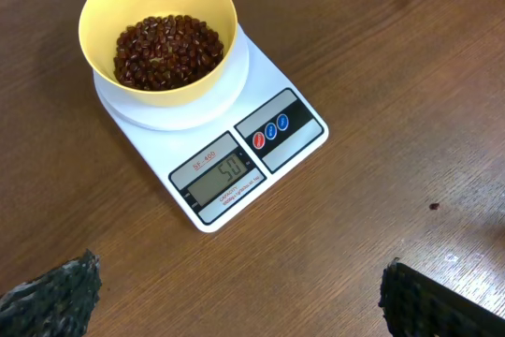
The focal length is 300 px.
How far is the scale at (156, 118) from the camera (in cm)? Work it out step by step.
True span ~ 15.1 cm
Opposite edges: (145, 159), (270, 61)
Span in the image = sqrt((270 - 145)**2 + (159 - 61)**2) = 159 px
Distance from the camera = focal length * true span / span in the image = 300 * 15.1 / 159 = 28.5 cm
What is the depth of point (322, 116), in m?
0.308
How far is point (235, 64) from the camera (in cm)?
27.7
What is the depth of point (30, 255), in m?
0.258
